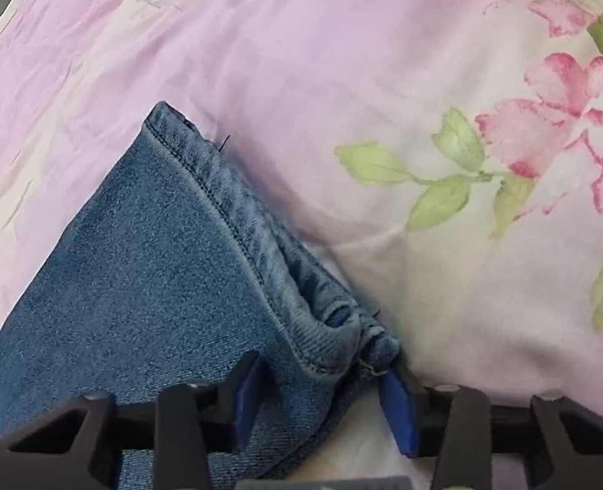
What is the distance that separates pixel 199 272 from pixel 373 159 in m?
0.080

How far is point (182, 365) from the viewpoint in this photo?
0.546ft

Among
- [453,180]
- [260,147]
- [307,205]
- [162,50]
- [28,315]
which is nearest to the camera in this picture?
[453,180]

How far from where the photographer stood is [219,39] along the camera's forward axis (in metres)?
0.263

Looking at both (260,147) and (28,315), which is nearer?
(260,147)

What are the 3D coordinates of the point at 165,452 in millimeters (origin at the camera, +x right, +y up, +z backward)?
(-23, -34, -69)

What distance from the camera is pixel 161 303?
0.193 m

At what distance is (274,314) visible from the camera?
0.453ft

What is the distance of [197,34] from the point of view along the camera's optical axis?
283mm

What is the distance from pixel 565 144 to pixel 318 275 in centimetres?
8.4

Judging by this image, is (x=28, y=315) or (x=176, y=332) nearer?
(x=176, y=332)

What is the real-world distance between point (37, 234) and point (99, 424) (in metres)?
0.307

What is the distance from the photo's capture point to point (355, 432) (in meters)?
0.122

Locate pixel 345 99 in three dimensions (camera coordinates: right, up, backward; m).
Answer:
(0.017, 0.056, -0.173)

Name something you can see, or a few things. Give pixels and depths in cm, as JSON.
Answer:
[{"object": "bedspread", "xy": [329, 53], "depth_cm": 19.0}, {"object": "pant leg", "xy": [329, 334], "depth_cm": 11.8}]

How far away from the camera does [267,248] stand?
0.159 meters

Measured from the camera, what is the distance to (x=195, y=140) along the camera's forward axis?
0.650ft

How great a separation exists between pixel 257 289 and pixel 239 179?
0.162 ft
